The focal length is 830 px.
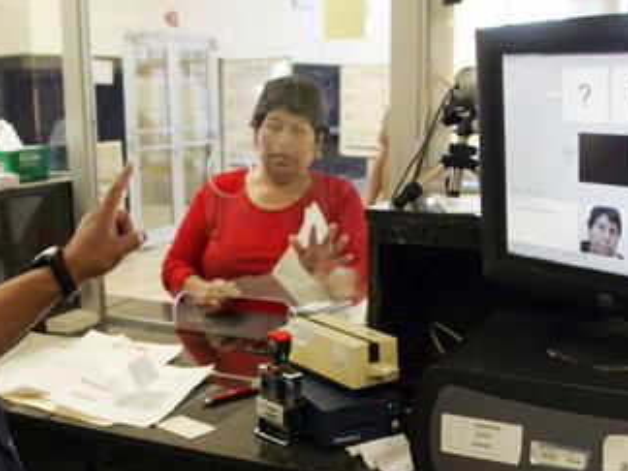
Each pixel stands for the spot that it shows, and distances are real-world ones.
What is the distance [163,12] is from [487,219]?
4872mm

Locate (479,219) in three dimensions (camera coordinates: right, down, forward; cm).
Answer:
(26, -2, 139)

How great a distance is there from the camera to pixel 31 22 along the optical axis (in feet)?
15.8

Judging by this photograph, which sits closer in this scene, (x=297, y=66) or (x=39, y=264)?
(x=39, y=264)

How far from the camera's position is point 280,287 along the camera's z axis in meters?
2.14

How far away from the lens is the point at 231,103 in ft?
19.0

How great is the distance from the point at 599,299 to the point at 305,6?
3371mm

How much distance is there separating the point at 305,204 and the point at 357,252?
233mm

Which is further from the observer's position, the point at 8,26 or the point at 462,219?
the point at 8,26

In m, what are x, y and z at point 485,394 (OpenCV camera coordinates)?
(0.22, 0.20, 1.10)

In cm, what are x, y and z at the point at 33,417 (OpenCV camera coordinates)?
(-50, 32, 142)

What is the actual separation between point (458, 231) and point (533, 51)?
339 millimetres

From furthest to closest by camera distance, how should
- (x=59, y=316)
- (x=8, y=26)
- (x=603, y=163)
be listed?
(x=8, y=26) → (x=59, y=316) → (x=603, y=163)

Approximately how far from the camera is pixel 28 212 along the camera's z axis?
2103 millimetres

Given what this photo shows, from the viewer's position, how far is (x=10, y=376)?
1593 millimetres

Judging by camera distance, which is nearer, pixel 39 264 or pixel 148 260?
pixel 39 264

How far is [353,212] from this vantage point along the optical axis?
7.76 ft

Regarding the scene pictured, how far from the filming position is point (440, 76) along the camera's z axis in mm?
1823

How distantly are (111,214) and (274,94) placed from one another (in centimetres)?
90

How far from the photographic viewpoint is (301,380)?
4.44 ft

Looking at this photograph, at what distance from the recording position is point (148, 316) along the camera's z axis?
2.18m

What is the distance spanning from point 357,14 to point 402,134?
2.29 ft

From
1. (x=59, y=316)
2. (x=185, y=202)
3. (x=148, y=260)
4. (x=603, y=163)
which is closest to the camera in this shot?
(x=603, y=163)
